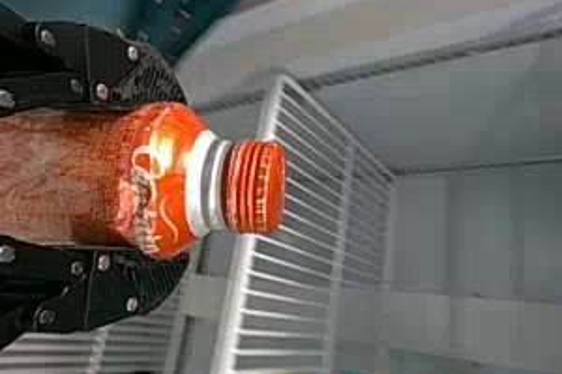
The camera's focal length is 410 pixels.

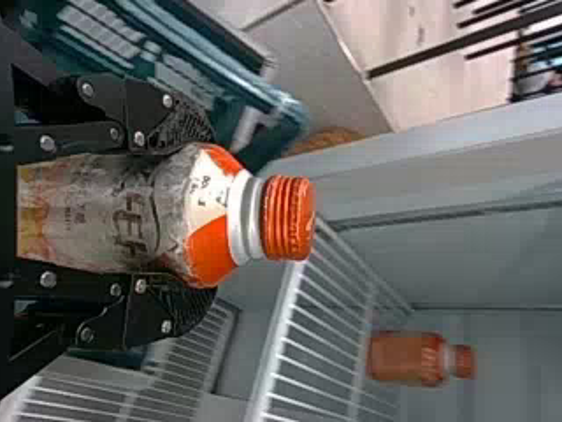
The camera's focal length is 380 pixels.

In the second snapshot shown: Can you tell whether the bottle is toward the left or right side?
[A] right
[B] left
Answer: [A]
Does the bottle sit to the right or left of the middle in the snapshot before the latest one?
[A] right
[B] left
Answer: [B]
